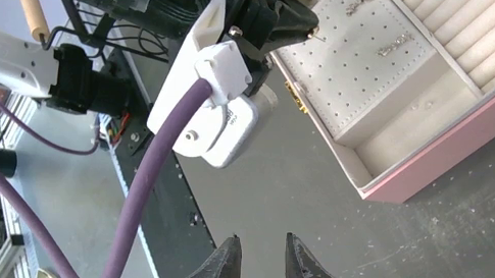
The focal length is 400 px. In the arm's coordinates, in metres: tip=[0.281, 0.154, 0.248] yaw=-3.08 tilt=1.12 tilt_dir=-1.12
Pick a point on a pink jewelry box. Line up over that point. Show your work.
Pink jewelry box: at (443, 41)
Where the gripper would land: (437, 240)
Gap right in the image ≈ 0.029 m
Gap up in the image ≈ 0.140 m
Image right, in the arm's axes = (cos(yaw), sin(yaw)) = (cos(-3.08), sin(-3.08)) = (-0.998, -0.062)
Image up, in the arm's axes = (-sin(yaw), cos(yaw)) = (0.062, -0.998)
Move = gap right · image right + gap up · image up = 0.029 · (-0.998, -0.062) + 0.140 · (0.062, -0.998) = (-0.020, -0.142) m
Target = tip + move = (0.281, 0.154) + (-0.020, -0.142) = (0.261, 0.012) m
Distance to move = √((-0.020)² + (-0.142)²) = 0.143 m
Lined up before moving (within 0.02 m)? 0.143 ≥ 0.02, so no
